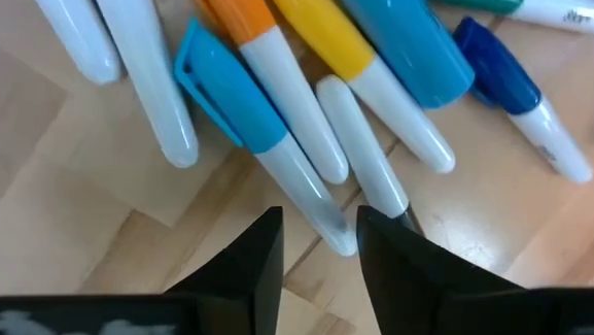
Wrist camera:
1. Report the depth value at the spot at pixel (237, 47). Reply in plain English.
The camera sees the spot at pixel (237, 47) at a depth of 3.6 inches.
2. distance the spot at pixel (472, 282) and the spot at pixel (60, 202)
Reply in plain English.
Going straight from the spot at pixel (472, 282) to the spot at pixel (60, 202) covers 4.2 inches.
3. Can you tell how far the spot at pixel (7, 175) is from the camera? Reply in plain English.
The distance between the lens and the spot at pixel (7, 175) is 3.5 inches.
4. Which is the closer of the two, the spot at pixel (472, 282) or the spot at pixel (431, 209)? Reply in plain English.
Of the two, the spot at pixel (472, 282) and the spot at pixel (431, 209), the one nearest the camera is the spot at pixel (472, 282).
